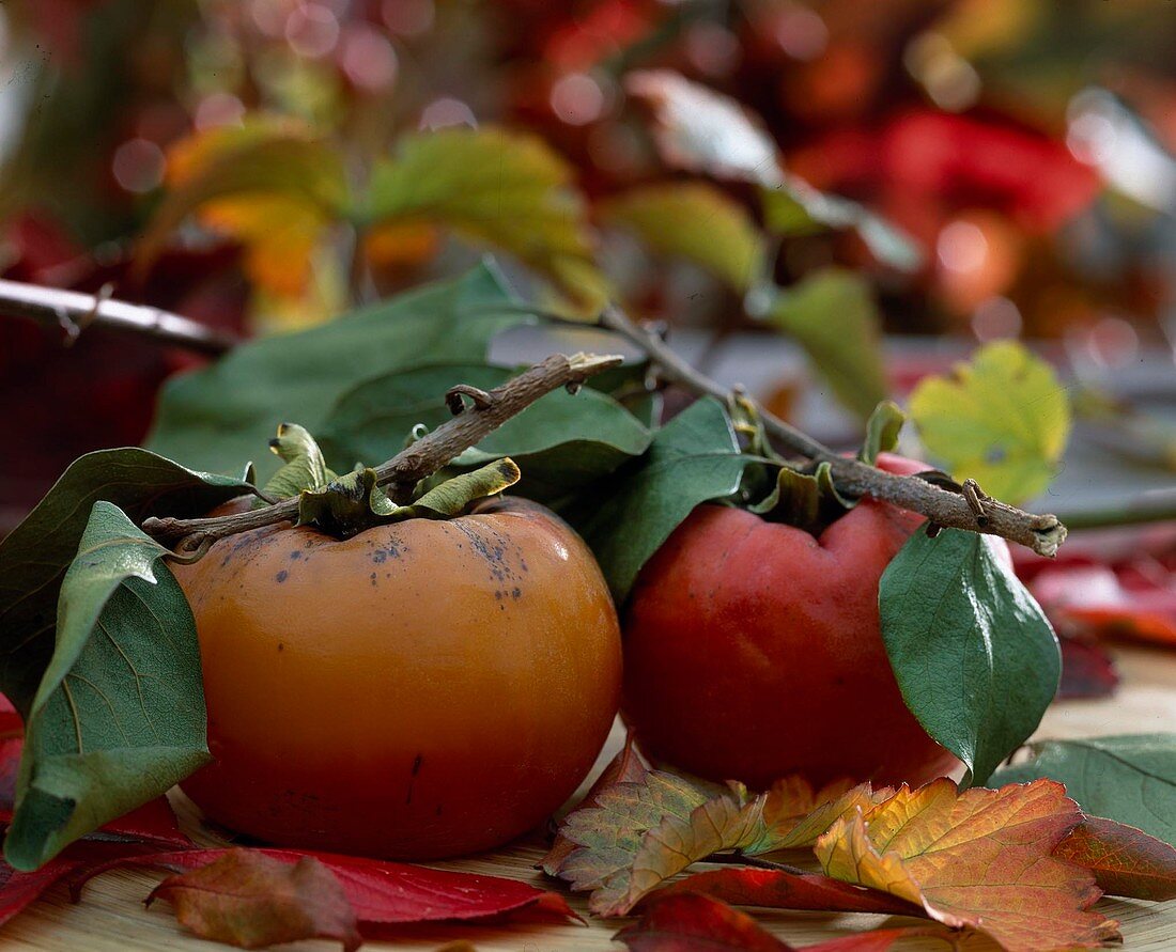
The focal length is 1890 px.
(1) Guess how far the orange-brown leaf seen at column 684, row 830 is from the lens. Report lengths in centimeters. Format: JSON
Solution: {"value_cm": 28.6}
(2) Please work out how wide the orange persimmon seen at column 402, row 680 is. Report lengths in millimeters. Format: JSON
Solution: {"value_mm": 65}
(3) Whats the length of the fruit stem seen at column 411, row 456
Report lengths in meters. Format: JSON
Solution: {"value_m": 0.079}
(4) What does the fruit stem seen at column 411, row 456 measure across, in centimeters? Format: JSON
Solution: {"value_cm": 0.6}
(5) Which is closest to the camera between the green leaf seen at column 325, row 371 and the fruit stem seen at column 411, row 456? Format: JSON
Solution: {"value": "fruit stem"}
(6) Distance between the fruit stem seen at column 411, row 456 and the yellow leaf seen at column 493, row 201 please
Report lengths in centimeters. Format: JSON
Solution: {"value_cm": 20.2}
